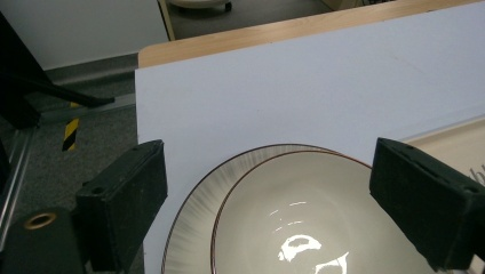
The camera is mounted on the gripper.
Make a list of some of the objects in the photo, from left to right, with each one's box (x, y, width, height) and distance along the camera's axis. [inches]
1. white plate: [162, 144, 166, 130], 7.0 in
2. white plate: [212, 152, 223, 122], 8.0 in
3. beige tray: [405, 118, 80, 156], 9.6 in

